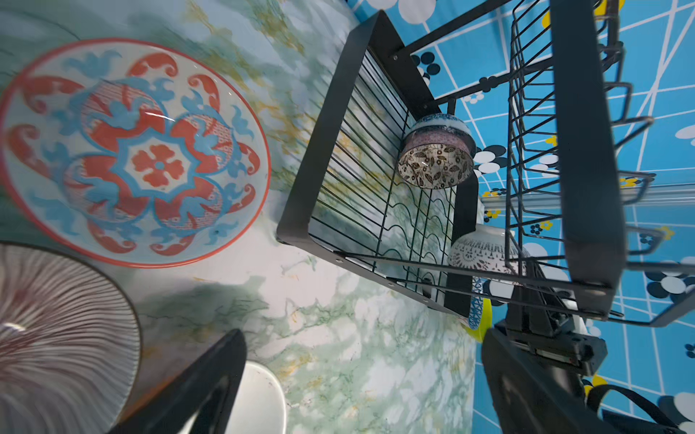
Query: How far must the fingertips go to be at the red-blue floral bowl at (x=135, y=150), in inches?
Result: around 7.8 inches
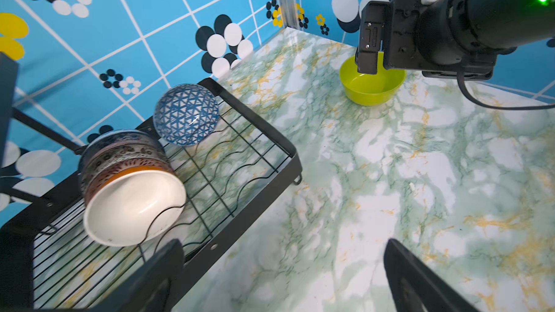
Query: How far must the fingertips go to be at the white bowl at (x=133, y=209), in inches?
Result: around 12.9 inches
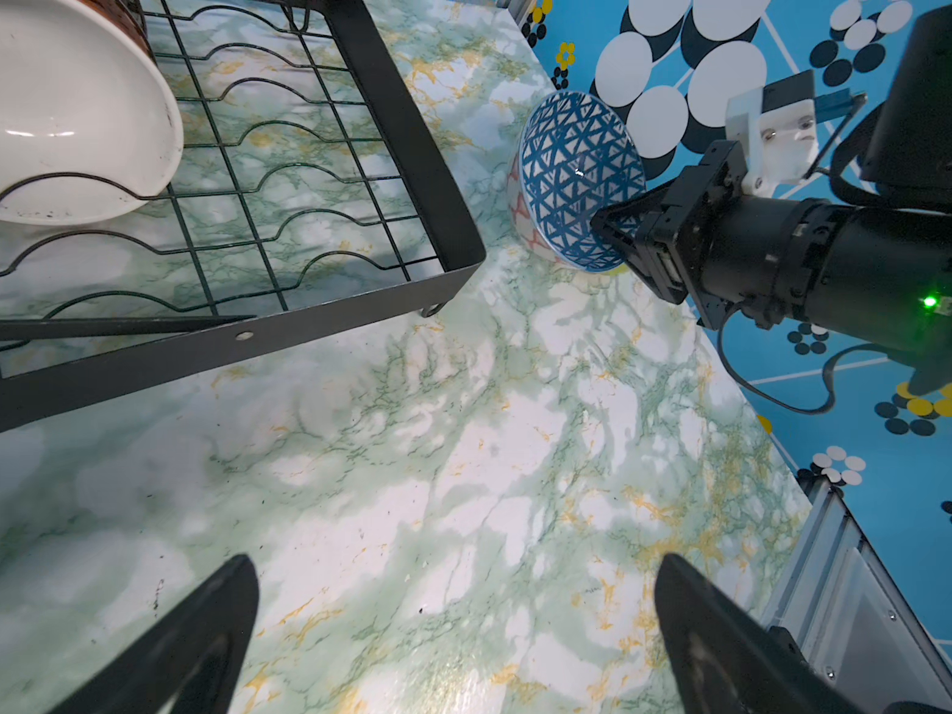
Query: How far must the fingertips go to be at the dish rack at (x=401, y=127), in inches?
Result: around 12.2 inches
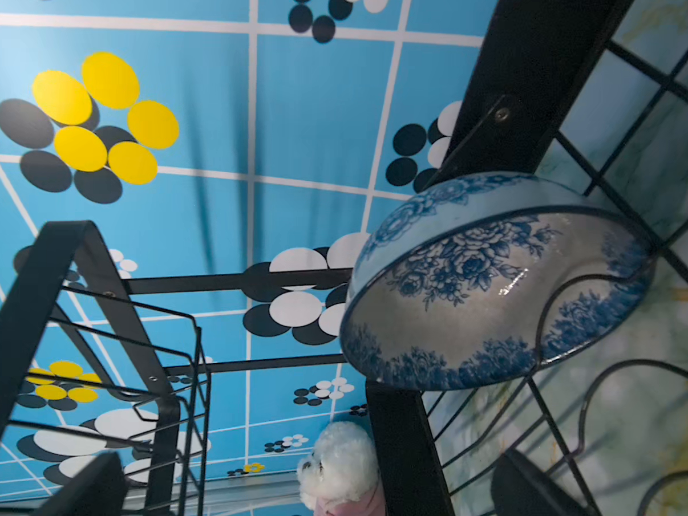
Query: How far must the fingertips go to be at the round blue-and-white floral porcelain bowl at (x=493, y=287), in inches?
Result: around 5.6 inches
